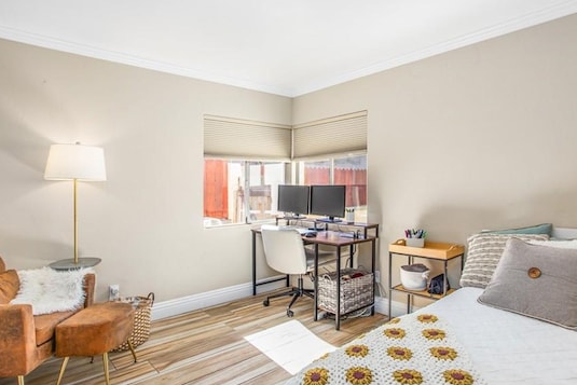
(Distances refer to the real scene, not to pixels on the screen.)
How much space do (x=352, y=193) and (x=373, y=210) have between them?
0.42m

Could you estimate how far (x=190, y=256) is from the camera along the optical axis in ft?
12.2

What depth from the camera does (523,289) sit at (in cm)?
170

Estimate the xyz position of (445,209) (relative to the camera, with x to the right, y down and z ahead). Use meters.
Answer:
(1.35, 0.15, 2.92)

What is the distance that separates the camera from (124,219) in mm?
3304

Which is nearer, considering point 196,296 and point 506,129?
point 506,129

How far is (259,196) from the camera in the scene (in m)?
4.43

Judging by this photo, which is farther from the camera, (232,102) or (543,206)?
(232,102)

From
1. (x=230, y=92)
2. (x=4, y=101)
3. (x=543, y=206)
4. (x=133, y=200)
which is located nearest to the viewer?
(x=543, y=206)

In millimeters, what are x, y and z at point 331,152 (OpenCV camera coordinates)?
(500, -456, 3991)

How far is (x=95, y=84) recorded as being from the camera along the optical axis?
315cm

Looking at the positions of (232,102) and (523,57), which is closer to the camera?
(523,57)

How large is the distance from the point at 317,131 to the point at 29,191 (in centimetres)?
280

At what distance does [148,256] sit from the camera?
344cm

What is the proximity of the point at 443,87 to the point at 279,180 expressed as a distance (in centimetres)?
231

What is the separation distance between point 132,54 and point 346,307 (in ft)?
9.91

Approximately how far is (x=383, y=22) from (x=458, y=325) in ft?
6.91

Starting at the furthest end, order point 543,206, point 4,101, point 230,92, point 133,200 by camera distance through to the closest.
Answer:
1. point 230,92
2. point 133,200
3. point 4,101
4. point 543,206

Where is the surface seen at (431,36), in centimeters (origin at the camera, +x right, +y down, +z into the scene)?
(116, -126, 277)

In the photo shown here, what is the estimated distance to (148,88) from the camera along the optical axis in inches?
135

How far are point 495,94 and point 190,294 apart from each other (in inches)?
132

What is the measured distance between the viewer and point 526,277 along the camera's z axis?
5.65 feet

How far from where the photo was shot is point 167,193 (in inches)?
140
